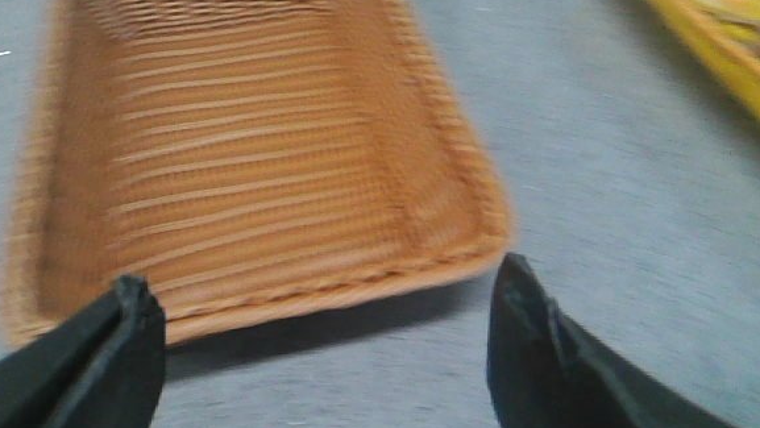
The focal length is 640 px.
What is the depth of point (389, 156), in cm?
41.2
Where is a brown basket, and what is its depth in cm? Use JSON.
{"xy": [252, 141], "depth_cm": 43.2}
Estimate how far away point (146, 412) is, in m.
0.104
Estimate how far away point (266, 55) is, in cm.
49.7
